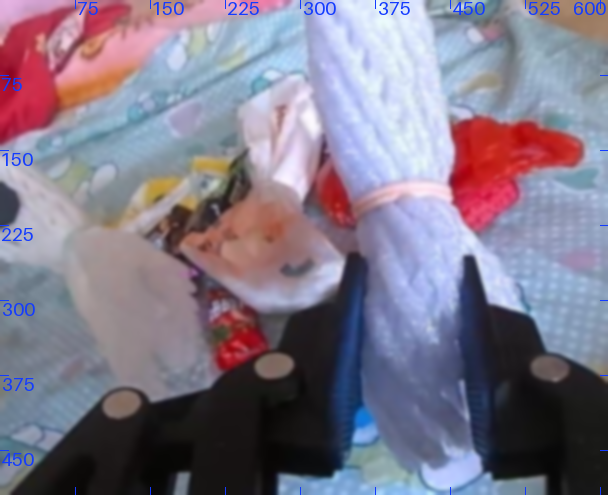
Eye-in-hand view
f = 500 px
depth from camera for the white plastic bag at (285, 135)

31.4 centimetres

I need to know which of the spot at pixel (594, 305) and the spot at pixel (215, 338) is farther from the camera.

The spot at pixel (215, 338)

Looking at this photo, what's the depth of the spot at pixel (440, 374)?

10.9 centimetres

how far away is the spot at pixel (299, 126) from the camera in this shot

31.8 centimetres

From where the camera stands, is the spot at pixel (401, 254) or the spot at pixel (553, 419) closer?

The spot at pixel (553, 419)

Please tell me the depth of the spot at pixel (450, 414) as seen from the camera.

10.9 centimetres

